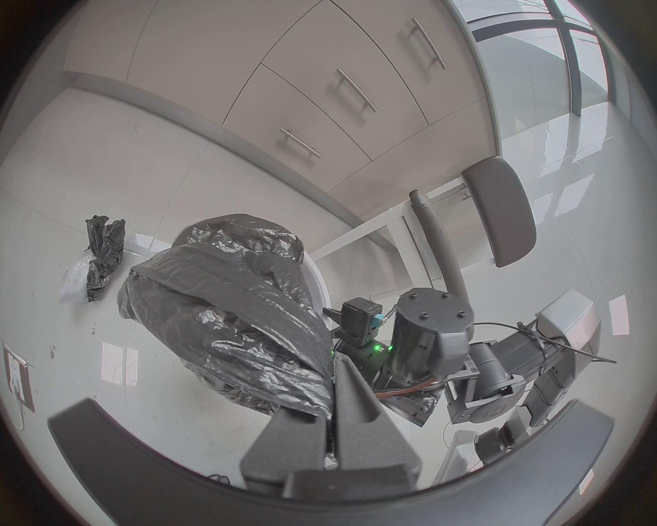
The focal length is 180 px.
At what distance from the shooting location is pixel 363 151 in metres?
0.525

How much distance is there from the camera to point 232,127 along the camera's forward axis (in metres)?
0.412

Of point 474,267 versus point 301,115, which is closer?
point 301,115

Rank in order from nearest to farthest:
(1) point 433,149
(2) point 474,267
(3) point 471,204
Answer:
(1) point 433,149
(2) point 474,267
(3) point 471,204

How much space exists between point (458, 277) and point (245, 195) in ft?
2.096

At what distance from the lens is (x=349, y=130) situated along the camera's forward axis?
0.456m

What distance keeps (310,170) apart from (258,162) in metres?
0.211

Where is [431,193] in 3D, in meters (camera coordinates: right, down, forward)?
(0.382, -0.261, 0.574)

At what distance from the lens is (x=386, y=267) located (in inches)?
47.06

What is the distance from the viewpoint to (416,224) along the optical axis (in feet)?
1.085

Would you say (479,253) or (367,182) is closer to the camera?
(367,182)

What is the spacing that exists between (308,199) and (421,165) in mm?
498

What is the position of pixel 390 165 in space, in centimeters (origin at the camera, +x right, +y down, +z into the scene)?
(22.4, -35.3, 57.2)

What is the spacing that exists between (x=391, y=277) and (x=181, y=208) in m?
1.207

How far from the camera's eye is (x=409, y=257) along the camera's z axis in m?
0.364

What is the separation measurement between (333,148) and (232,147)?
36.7cm

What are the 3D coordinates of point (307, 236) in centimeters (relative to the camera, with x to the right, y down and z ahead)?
(-8.6, -10.9, 70.4)

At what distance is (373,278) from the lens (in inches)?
39.68

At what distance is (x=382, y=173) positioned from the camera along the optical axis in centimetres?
60.8

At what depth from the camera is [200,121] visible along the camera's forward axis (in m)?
0.400

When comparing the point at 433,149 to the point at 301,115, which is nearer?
the point at 301,115

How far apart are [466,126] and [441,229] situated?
446 millimetres

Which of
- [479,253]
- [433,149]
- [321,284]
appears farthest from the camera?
[479,253]
